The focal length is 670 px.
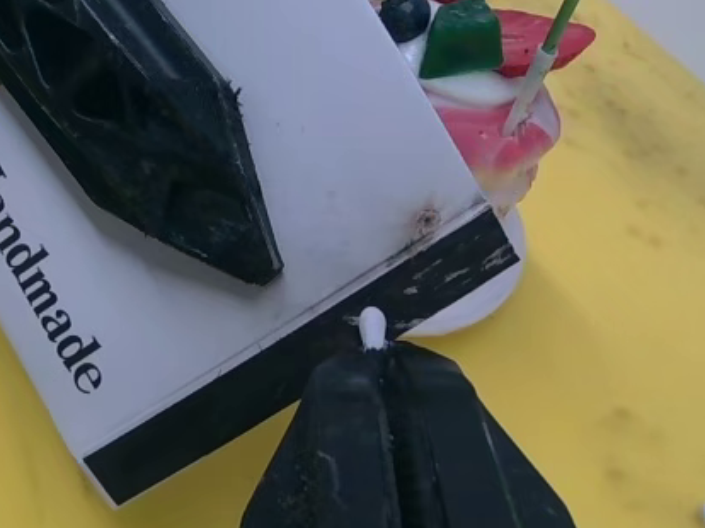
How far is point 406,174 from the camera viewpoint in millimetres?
103

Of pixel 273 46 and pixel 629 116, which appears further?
pixel 629 116

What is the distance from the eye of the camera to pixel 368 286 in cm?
10.4

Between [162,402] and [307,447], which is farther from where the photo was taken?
[162,402]

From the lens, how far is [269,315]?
106mm

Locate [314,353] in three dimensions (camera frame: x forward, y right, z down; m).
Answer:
(0.106, -0.006, 0.014)

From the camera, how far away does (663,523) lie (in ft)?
0.66

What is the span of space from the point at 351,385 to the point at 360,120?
4.5 centimetres

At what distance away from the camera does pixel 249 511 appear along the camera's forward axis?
0.07 m

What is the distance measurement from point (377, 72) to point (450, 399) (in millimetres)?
54

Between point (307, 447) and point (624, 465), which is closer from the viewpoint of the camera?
point (307, 447)

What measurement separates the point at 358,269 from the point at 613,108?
30.8 centimetres

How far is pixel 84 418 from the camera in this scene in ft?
0.37

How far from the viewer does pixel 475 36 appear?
17.8 centimetres

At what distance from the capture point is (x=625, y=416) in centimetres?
22.3

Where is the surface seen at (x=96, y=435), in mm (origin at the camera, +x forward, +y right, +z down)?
(112, -44, 30)

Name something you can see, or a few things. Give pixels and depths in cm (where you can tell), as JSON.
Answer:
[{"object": "match", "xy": [372, 327], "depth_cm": 10.2}, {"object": "white plate", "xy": [501, 285]}]

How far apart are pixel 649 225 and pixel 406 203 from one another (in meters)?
0.24
